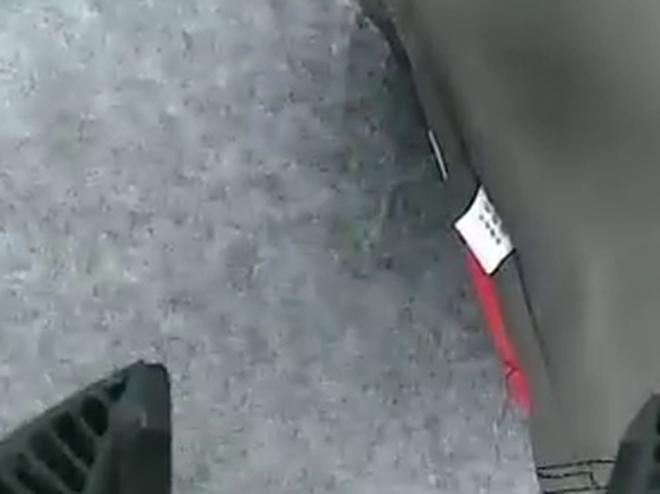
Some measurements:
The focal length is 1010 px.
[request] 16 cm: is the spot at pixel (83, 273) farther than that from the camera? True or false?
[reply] True.
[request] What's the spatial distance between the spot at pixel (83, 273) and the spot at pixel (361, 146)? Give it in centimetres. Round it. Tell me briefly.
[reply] Close to 8 cm.
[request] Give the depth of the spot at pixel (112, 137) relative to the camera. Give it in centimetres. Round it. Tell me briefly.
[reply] 25 cm from the camera.
